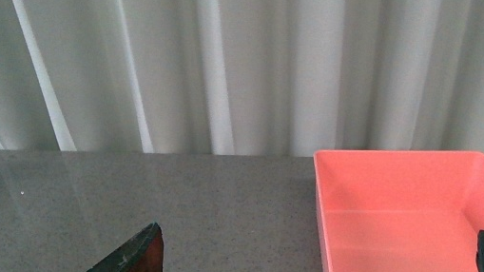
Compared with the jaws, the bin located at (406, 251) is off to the right.
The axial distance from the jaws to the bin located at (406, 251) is 29 cm.
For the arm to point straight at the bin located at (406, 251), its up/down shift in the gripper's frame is 29 cm down.
